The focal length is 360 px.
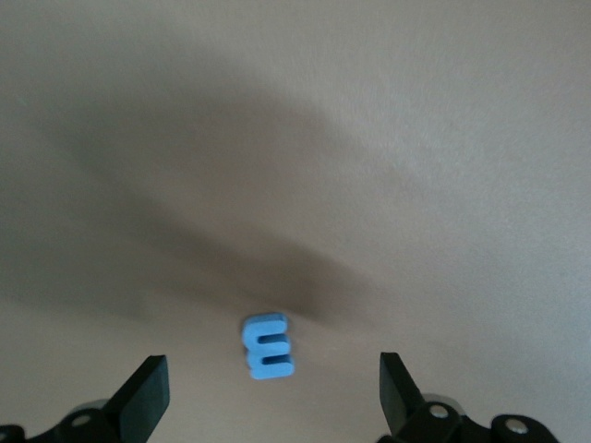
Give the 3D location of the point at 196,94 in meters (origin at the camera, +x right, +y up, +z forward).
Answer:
(-0.046, 0.059, 0.161)

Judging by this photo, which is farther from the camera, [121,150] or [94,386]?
[94,386]

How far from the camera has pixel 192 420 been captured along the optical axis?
21.5cm

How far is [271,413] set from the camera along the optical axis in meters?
0.214

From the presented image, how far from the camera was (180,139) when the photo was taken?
166 mm

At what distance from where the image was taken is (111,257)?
0.600 feet

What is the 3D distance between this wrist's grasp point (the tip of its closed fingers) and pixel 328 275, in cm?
5.1

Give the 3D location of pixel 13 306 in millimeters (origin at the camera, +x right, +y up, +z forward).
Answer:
(-152, -44, 190)

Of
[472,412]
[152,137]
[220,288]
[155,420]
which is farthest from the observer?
[472,412]

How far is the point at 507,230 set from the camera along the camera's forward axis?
0.183 metres

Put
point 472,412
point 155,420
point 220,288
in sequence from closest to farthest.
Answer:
1. point 155,420
2. point 220,288
3. point 472,412

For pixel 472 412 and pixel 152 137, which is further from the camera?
pixel 472 412

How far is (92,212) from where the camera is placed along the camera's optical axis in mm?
176

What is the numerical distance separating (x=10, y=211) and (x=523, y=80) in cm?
25.2

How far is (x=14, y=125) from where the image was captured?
0.163 metres

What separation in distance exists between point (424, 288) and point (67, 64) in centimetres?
20.2

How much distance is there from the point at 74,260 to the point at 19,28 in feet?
0.350

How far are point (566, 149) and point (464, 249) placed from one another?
0.067 m

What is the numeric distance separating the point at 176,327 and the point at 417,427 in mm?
140

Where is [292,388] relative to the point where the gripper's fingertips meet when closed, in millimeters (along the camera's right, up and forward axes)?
(7, -33, 45)

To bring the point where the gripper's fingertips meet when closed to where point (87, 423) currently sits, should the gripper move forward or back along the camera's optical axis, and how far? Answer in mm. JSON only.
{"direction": "back", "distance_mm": 63}

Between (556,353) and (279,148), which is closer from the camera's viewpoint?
(279,148)

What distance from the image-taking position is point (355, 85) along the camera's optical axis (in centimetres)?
16.1

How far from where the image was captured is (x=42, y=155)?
0.167 m

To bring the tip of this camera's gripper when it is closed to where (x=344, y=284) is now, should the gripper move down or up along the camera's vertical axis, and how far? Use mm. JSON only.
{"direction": "up", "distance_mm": 31}

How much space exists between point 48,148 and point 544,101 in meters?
0.232

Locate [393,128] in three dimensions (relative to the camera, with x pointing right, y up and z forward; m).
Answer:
(0.045, 0.045, 0.167)
